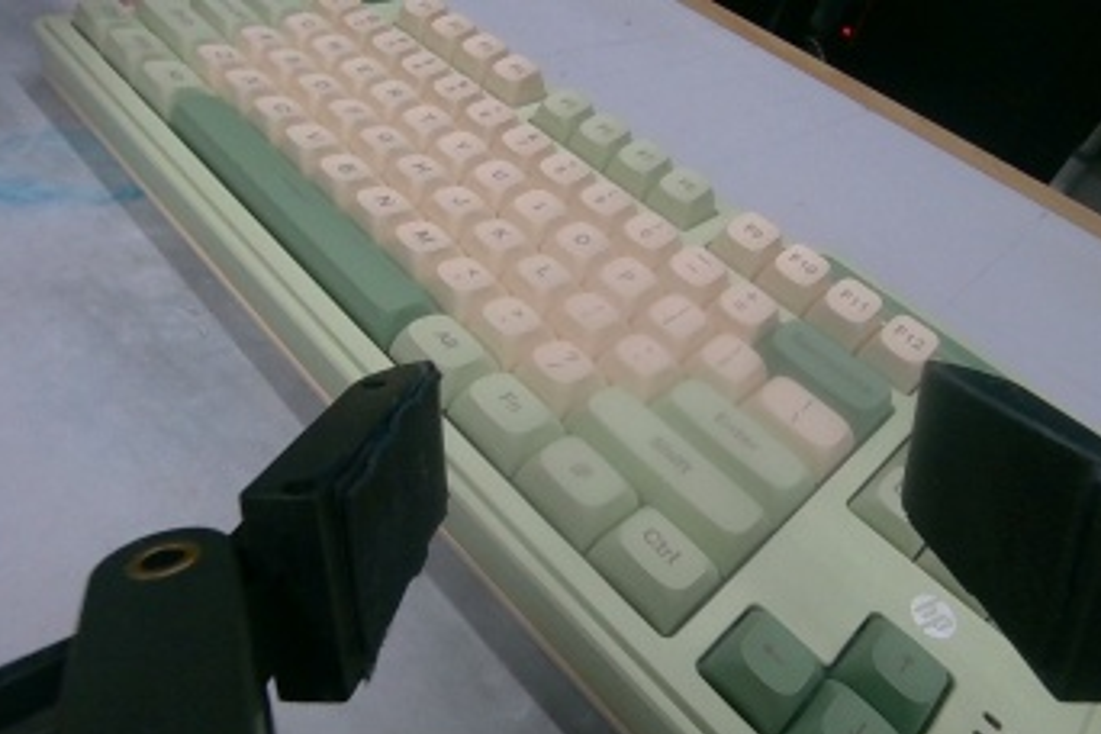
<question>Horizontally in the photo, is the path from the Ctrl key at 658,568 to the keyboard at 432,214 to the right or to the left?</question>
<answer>left</answer>
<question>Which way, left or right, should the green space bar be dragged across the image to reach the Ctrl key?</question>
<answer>right</answer>
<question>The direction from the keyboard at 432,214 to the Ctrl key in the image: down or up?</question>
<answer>down</answer>
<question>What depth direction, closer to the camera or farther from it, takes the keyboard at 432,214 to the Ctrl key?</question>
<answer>closer</answer>
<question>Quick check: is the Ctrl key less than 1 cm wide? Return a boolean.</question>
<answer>false</answer>
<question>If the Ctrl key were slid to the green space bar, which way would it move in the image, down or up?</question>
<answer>up</answer>
